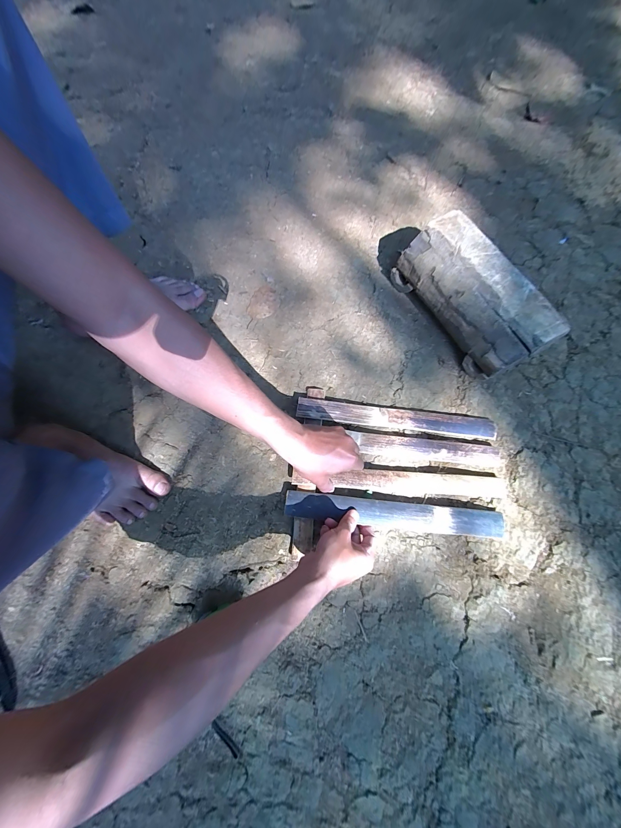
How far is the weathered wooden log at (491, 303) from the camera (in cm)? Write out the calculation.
Opposite edges: (417, 233), (528, 358)
Actual size ≈ 31.0 cm
Size in pixels = √((528 − 417)² + (358 − 233)²) = 167 px
Focal length ≈ 280 px
Depth = focal length × actual size / size in pixels = 280 × 31.0 / 167 = 52.0 cm
